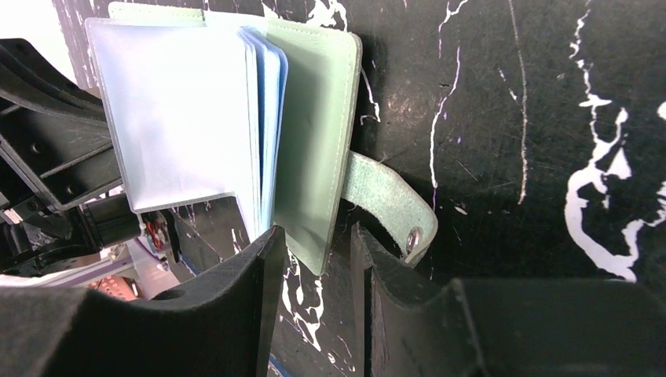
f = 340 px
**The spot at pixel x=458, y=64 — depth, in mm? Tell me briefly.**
From the viewpoint of this photo, the spot at pixel x=458, y=64 is 98mm away.

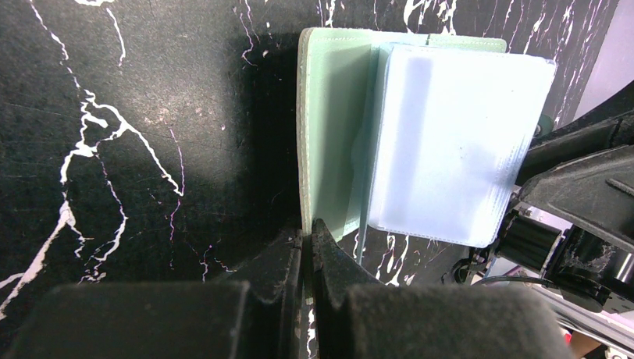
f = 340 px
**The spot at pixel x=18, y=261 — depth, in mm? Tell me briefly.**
From the viewpoint of this photo, the spot at pixel x=18, y=261 is 86mm away.

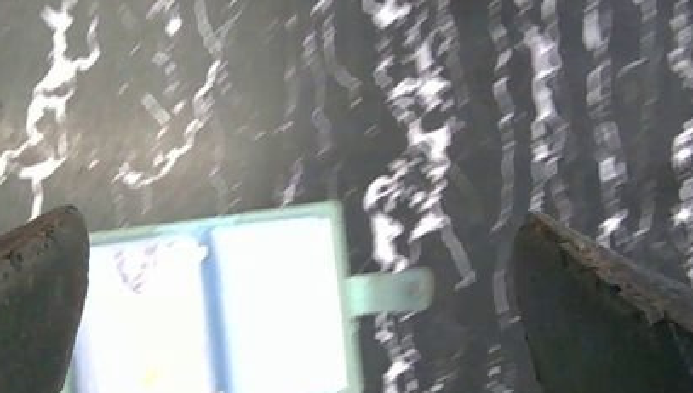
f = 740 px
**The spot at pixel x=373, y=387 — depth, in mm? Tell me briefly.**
From the viewpoint of this photo, the spot at pixel x=373, y=387 is 416mm away.

